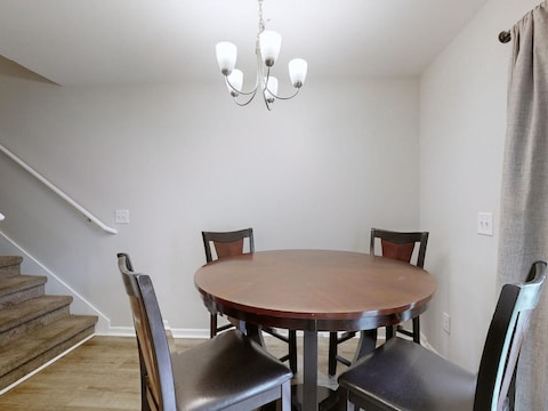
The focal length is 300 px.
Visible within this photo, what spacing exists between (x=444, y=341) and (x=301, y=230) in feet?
4.52

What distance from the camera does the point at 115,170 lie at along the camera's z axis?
2842 mm

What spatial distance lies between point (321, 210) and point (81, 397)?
2.14m

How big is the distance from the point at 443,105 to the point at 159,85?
94.9 inches

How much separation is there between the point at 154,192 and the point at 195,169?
1.46 ft

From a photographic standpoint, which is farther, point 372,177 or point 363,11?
point 372,177

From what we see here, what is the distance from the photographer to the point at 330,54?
2226 mm

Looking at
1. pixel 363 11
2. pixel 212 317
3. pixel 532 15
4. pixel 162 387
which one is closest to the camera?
pixel 162 387

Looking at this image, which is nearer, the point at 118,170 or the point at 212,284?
the point at 212,284

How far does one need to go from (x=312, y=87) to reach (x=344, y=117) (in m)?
0.39

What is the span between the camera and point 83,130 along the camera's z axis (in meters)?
2.87

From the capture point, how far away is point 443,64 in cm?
215

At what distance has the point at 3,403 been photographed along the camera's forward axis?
1.88m

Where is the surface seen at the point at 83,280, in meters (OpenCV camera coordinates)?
(-1.79, 0.71, 2.89)

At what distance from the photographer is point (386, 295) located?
120 cm

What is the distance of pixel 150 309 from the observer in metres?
0.93

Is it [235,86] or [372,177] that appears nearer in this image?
[235,86]

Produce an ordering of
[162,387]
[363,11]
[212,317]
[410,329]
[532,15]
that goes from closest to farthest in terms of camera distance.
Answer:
[162,387] → [532,15] → [363,11] → [212,317] → [410,329]

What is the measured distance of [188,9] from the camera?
1747 millimetres

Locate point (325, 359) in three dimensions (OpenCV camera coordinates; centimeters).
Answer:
(40, 117, 227)

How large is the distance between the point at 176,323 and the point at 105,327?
683mm

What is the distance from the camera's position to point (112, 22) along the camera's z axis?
1.88 m

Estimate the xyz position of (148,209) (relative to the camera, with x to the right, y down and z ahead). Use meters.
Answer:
(-1.15, 0.04, 2.82)
